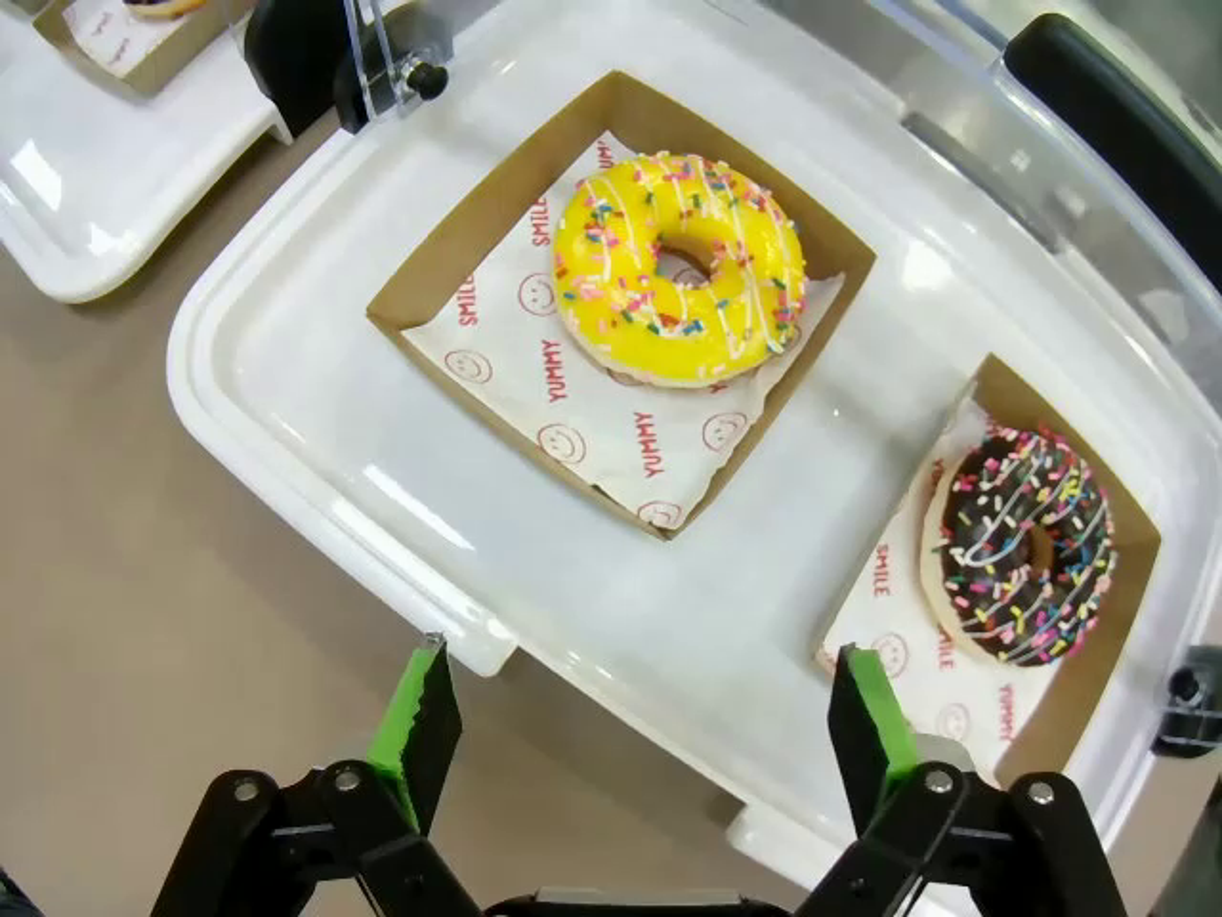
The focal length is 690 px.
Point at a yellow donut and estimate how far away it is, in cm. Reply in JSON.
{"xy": [663, 333], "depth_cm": 22.9}
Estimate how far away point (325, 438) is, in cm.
24.0
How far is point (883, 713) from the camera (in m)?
0.109
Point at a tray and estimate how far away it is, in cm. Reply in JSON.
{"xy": [499, 558], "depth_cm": 24.2}
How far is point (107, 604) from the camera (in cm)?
22.4
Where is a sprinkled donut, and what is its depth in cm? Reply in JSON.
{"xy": [1016, 545], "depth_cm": 22.5}
